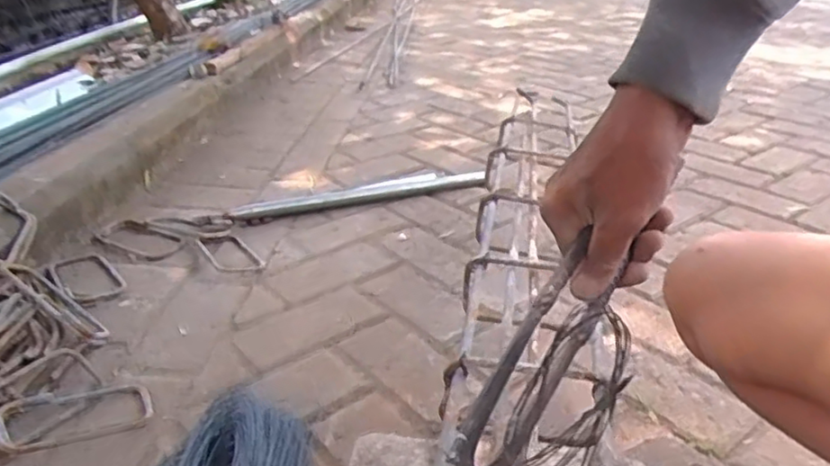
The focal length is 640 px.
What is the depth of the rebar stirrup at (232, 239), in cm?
100.4
